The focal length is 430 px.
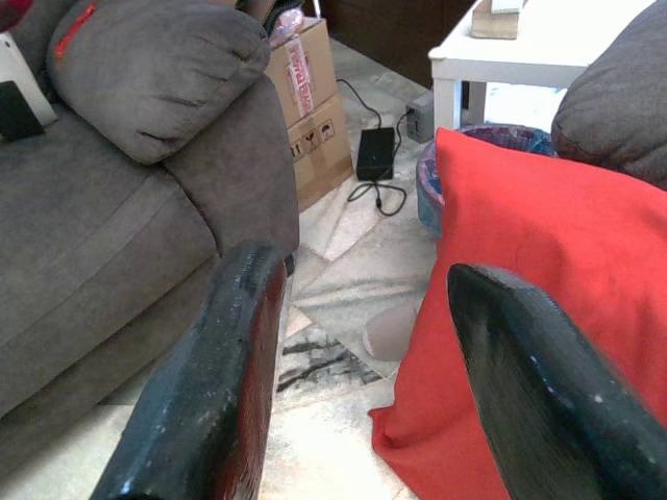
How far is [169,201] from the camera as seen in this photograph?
2.090ft

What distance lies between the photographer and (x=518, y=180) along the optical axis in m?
0.369

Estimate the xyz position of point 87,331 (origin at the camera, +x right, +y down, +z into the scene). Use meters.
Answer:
(-0.372, 0.124, 0.628)

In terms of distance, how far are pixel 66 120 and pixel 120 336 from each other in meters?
0.402

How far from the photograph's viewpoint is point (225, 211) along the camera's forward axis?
730mm

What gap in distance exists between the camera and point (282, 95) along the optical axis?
901mm

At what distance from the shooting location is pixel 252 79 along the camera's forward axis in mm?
628

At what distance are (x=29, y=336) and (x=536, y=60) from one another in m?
0.946

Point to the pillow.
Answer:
(543,282)

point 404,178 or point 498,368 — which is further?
point 404,178

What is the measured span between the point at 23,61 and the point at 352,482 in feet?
2.957

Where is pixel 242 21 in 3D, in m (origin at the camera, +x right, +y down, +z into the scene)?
(-0.138, -0.335, 0.618)

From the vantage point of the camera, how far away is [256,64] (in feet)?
2.035

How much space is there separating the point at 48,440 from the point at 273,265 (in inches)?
33.30

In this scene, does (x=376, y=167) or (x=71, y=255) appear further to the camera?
(x=376, y=167)

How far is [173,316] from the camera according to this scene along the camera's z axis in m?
0.758

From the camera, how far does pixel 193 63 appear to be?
57.2cm

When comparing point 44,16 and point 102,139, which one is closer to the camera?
point 102,139
